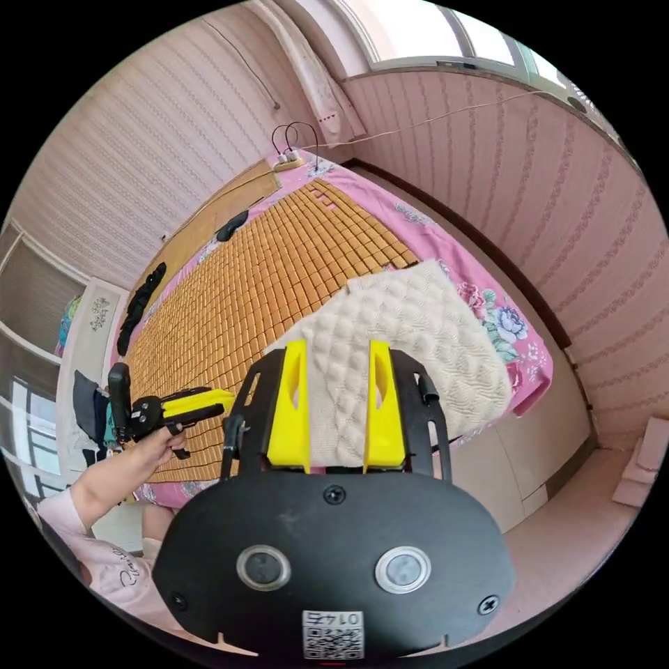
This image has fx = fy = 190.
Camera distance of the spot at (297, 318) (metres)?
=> about 0.420 m
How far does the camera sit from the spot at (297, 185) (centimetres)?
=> about 65.7 cm
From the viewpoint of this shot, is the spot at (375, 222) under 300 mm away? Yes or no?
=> no
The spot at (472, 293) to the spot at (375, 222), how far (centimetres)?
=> about 29.1 cm
